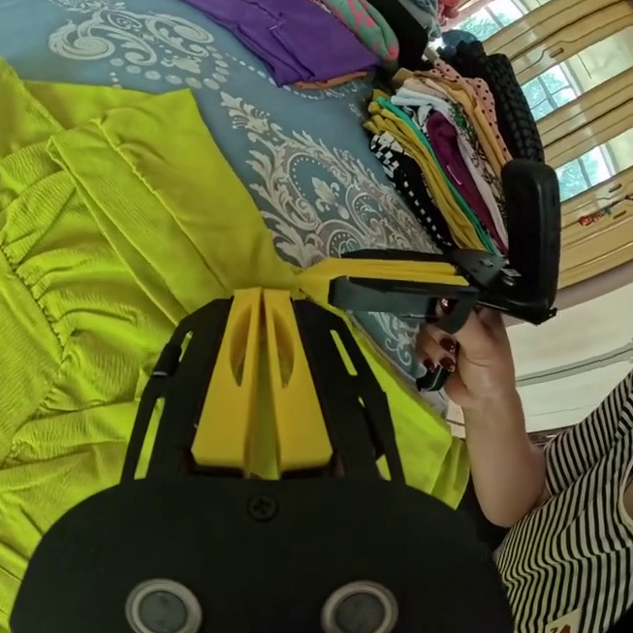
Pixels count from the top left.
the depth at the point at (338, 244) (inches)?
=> roughly 11.8in
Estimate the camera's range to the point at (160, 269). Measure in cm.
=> roughly 14.8cm
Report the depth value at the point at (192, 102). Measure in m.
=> roughly 0.193m
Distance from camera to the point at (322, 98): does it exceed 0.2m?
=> yes
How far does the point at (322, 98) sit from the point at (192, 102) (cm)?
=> roughly 31.3cm
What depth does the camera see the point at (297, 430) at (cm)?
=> roughly 7.0cm
